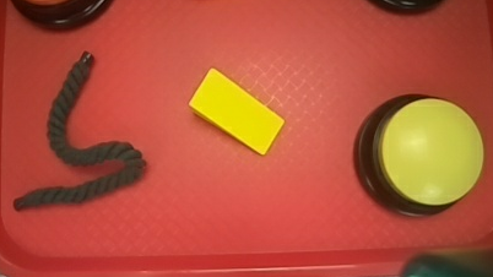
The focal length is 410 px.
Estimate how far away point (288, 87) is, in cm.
29.6
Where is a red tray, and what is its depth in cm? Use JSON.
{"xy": [247, 227], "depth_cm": 28.8}
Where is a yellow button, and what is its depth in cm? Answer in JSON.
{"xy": [427, 152], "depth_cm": 25.7}
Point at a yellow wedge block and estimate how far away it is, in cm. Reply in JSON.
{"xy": [236, 110], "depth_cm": 28.0}
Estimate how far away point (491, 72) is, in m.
0.300
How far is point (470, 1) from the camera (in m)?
0.304
